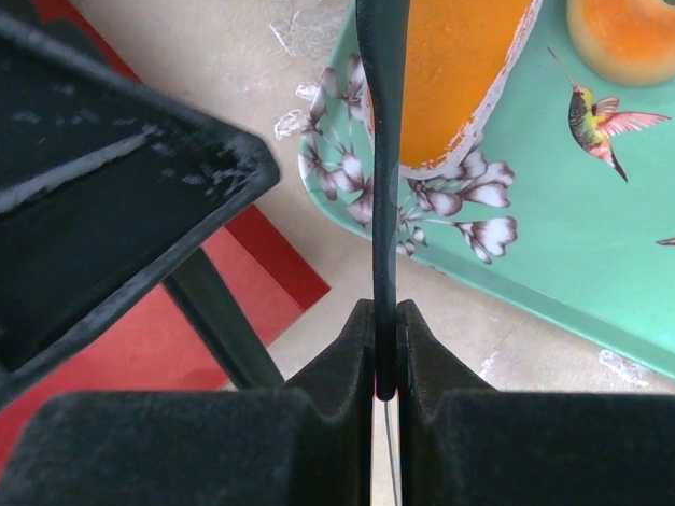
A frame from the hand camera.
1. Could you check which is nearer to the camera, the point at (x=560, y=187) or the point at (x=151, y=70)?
the point at (x=560, y=187)
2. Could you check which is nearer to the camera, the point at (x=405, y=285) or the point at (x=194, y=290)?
the point at (x=194, y=290)
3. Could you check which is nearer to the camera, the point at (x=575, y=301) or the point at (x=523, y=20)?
the point at (x=523, y=20)
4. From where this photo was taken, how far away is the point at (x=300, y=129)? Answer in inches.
11.4 in
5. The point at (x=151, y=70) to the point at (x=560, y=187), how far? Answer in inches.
10.3 in
